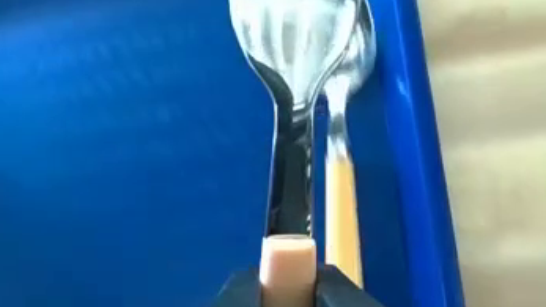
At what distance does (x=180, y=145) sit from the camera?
297 millimetres

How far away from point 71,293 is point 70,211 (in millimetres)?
50

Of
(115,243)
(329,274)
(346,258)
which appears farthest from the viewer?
(115,243)

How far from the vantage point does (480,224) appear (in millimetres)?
259

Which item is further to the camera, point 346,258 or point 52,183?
point 52,183

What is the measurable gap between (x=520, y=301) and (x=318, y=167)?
117 millimetres

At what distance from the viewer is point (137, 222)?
293 millimetres

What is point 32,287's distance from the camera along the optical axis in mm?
300

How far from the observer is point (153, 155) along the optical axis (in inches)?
11.78

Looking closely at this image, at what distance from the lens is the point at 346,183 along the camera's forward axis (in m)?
0.27

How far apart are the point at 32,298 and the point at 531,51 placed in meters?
0.31

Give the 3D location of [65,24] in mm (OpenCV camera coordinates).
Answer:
(-135, -83, 328)

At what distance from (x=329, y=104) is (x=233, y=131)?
55mm

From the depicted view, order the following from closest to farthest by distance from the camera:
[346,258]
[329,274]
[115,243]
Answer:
[329,274], [346,258], [115,243]

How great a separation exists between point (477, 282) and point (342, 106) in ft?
0.37

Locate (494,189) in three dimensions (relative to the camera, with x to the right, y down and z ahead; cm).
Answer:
(10.9, 1.9, 26.1)

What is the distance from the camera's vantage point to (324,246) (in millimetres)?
268

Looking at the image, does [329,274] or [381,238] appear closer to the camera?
[329,274]

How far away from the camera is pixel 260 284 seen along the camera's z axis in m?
0.09

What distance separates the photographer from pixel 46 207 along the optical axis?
1.011ft

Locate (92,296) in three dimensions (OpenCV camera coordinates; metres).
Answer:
(-0.109, 0.086, 0.291)

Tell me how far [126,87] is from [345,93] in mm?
132

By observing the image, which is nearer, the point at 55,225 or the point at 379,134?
the point at 379,134
